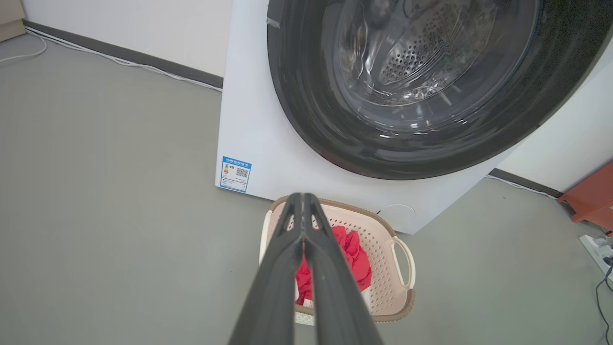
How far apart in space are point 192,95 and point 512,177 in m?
1.563

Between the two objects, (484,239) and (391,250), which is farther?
(484,239)

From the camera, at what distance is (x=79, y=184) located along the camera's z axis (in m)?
0.552

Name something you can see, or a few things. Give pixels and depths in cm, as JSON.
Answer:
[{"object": "basket", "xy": [383, 249], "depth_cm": 54.0}]

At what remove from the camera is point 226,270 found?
509mm

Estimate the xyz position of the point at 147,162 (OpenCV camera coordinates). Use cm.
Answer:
(-44.2, -0.5, 65.4)

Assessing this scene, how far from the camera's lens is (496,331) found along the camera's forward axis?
23.06 inches

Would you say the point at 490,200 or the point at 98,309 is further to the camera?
the point at 490,200

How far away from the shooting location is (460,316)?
58.4cm

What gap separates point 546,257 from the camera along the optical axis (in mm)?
852

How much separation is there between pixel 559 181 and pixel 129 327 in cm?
180.2

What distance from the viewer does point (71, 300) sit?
0.391 meters

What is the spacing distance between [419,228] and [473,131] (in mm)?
381

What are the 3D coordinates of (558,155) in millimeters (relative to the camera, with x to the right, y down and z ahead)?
(1196, -42, 1039)

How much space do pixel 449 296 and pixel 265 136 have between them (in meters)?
0.650

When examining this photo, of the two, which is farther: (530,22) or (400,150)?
(400,150)

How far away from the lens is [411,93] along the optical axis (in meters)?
0.459

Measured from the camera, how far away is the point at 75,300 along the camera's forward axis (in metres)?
0.394
